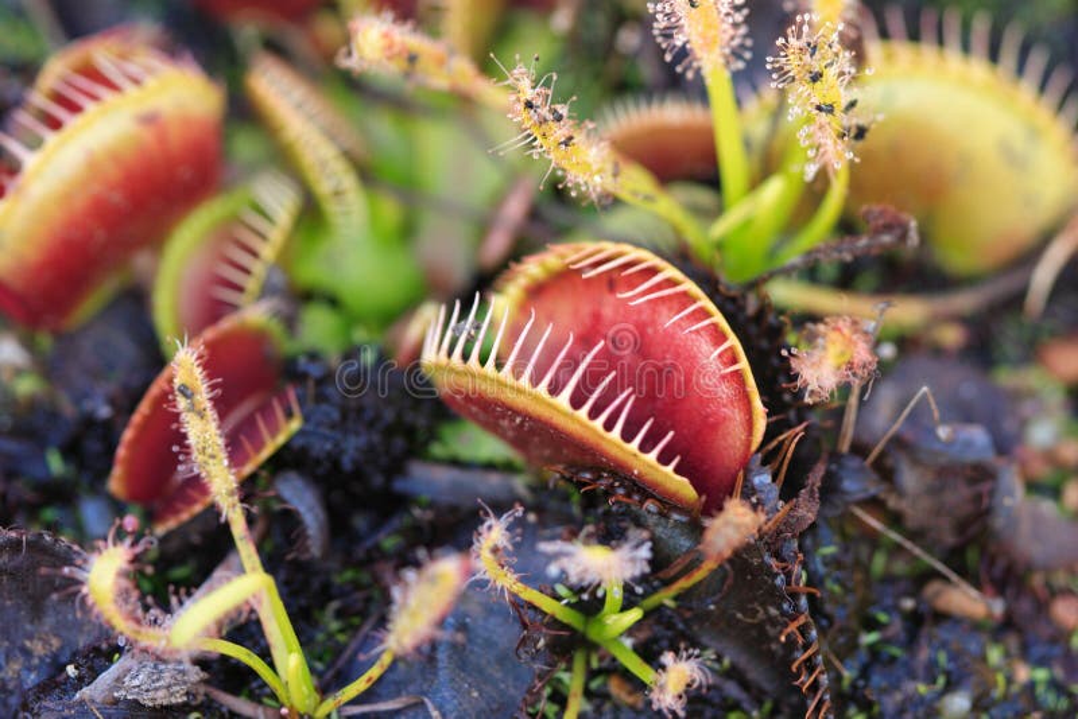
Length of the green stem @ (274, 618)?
Best guess, 1.7 centimetres.
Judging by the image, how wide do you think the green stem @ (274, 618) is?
My estimate is 0.2 centimetres.
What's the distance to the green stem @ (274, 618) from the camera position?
The green stem @ (274, 618) sits about 11.1 centimetres away.
